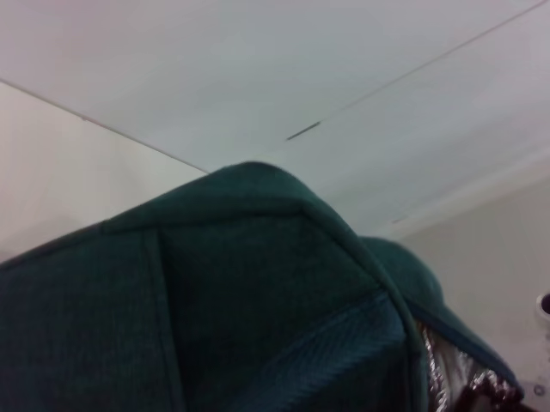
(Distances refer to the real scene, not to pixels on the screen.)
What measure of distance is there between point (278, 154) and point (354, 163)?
16.0 centimetres

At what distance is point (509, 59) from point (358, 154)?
8.62 inches

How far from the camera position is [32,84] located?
1.241 ft

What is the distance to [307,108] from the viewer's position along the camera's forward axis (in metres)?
0.546

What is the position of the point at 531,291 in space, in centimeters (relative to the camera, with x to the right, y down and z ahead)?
(63.4, 20.2, 128.1)

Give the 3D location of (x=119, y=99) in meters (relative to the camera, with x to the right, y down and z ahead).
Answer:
(-0.122, -0.089, 0.428)

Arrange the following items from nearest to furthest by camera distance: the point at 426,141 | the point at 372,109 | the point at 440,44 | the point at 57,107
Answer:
the point at 57,107
the point at 440,44
the point at 372,109
the point at 426,141

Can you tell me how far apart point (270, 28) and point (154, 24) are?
91 millimetres

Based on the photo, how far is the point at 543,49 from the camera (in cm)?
59.1

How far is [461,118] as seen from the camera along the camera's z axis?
2.355 feet

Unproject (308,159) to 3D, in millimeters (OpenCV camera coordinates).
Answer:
(50, -64, 682)

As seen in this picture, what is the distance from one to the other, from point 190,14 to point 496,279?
3.838 ft

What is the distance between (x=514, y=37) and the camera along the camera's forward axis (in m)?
0.541

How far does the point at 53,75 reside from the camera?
0.376 metres

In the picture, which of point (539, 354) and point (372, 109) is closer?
point (372, 109)

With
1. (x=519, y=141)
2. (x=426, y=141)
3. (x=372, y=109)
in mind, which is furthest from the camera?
(x=519, y=141)

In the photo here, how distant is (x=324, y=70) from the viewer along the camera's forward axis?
485 mm

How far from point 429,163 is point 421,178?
0.070 m

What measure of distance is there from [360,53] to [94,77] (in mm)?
233

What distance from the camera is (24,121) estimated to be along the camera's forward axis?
0.369 m

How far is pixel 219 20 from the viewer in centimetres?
37.5

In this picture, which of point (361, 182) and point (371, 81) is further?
point (361, 182)

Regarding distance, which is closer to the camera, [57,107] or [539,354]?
[57,107]
